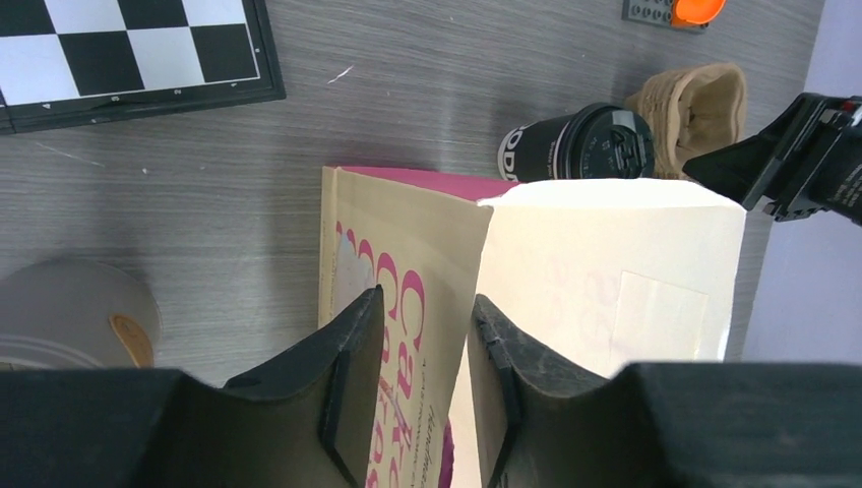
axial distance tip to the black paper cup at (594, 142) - 18.7 cm.
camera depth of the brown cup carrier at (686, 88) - 44.2 cm.
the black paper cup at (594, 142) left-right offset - Right 12.4 cm.
